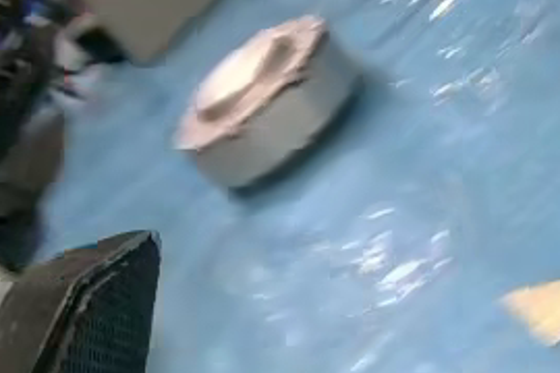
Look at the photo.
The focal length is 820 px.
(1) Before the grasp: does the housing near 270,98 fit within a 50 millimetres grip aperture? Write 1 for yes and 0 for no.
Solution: 0
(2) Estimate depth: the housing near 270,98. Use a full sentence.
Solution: From the lens, the housing near 270,98 is about 0.360 metres away.
